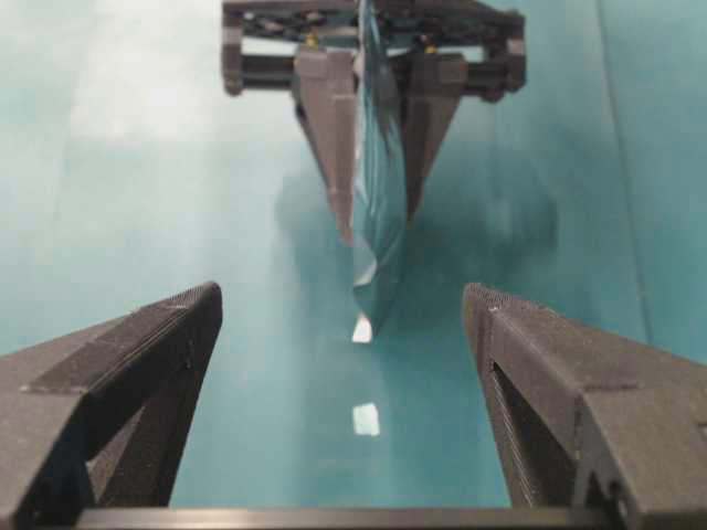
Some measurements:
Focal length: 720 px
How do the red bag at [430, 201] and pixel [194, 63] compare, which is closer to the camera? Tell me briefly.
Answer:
I don't see the red bag anywhere in the frame.
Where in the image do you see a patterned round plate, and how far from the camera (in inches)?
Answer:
This photo doesn't show any patterned round plate.
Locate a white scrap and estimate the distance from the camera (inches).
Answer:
[365, 420], 14.6 in
